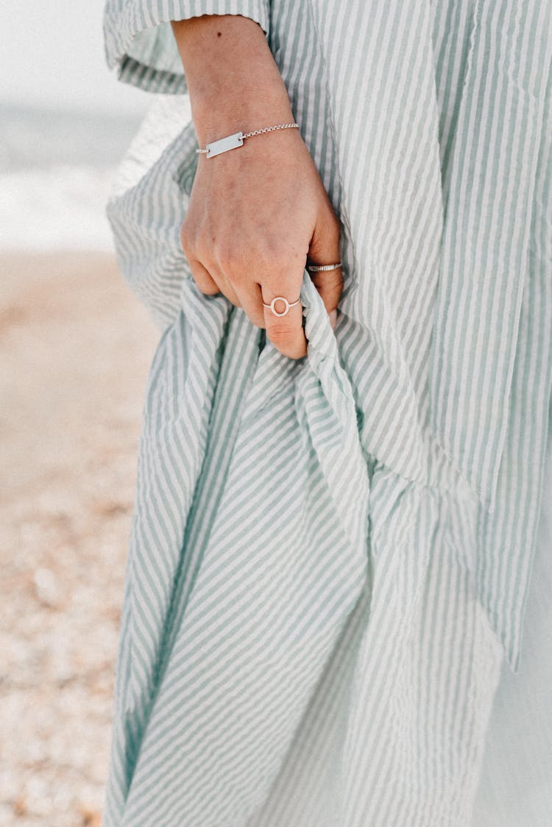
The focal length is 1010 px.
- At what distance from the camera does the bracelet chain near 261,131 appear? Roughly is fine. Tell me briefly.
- The estimated depth of the bracelet chain near 261,131 from the camera is 57 centimeters.
